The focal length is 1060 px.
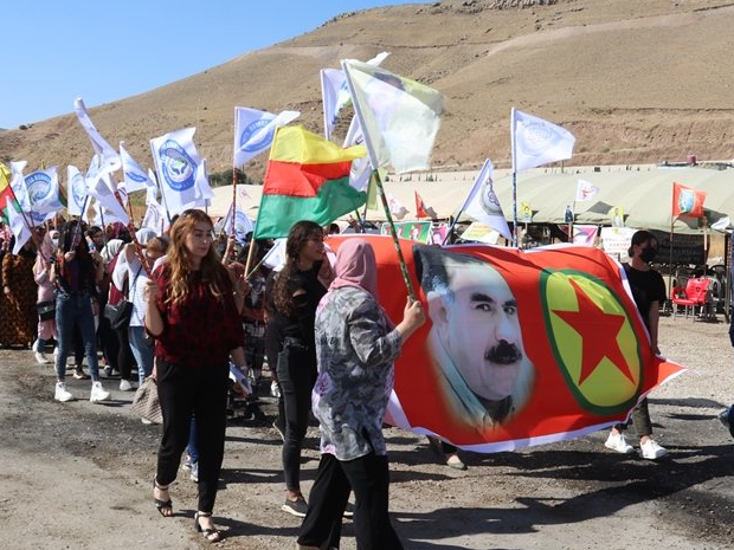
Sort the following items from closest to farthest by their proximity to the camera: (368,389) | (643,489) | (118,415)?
(368,389), (643,489), (118,415)

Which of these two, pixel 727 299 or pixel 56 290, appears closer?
pixel 56 290

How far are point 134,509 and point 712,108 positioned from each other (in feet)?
266

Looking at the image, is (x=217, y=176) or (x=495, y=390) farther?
(x=217, y=176)

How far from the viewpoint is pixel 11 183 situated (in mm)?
13013

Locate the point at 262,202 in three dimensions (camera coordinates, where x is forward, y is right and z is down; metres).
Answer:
(8.69, -0.86, -0.59)

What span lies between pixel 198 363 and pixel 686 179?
26.7m

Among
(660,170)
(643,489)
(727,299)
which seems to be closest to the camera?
(643,489)

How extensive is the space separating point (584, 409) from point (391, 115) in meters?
2.94

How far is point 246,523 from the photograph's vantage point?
6464 millimetres

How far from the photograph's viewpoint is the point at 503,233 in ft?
35.1

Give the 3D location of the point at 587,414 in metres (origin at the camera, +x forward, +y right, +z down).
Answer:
(8.08, 1.65, 1.05)

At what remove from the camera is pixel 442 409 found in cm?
757

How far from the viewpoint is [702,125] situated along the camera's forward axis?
71047mm

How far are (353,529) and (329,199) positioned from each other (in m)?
3.16

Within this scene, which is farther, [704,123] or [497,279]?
[704,123]

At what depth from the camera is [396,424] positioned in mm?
7424

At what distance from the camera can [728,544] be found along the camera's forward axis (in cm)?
634

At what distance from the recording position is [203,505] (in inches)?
242

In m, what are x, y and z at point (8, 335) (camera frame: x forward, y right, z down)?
(13.98, -4.81, 0.81)

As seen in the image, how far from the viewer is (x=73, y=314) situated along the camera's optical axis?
33.3 feet

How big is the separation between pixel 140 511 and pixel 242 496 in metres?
0.78

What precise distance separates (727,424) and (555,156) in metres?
2.72
